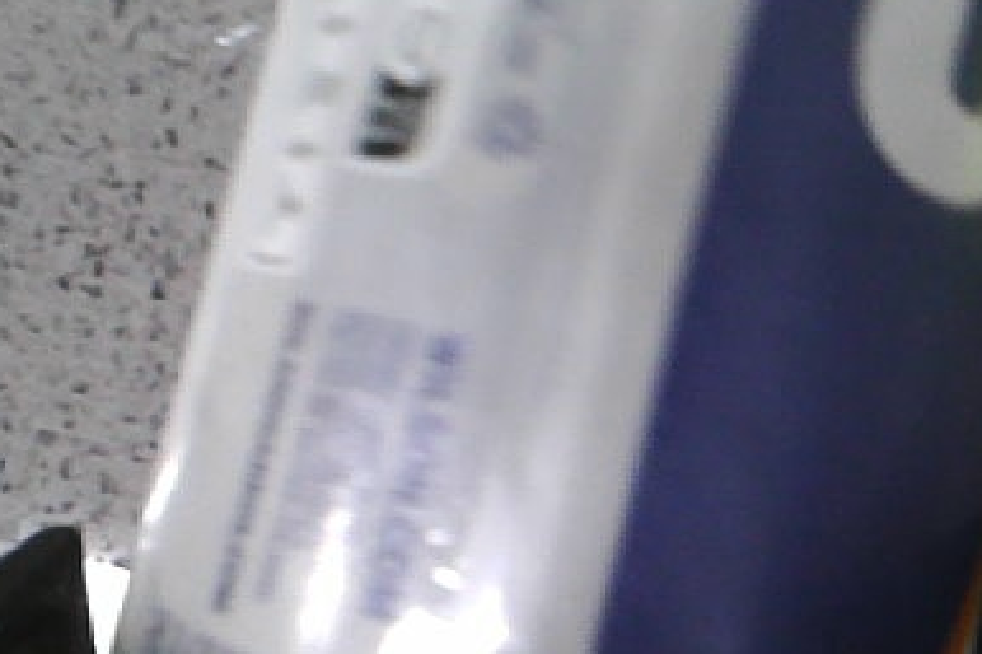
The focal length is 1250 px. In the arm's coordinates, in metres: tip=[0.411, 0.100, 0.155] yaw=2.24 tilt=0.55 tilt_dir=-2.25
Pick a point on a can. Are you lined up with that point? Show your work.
Can: at (558, 571)
Where the gripper would land: (540, 604)
Gap right in the picture ≈ 0.007 m
Gap up in the picture ≈ 0.005 m
Picture right, in the arm's axes = (cos(yaw), sin(yaw)) = (cos(2.24), sin(2.24)) = (-0.620, 0.784)
Picture up, in the arm's axes = (-sin(yaw), cos(yaw)) = (-0.784, -0.620)
Move = gap right × picture right + gap up × picture up = 0.007 × (-0.620, 0.784) + 0.005 × (-0.784, -0.620) = (-0.008, 0.002) m
New position = tip + move = (0.411, 0.100) + (-0.008, 0.002) = (0.403, 0.102) m
Length of the move = √((-0.008)² + 0.002²) = 0.008 m
Lined up (within 0.02 m)? 0.008 < 0.02, so yes
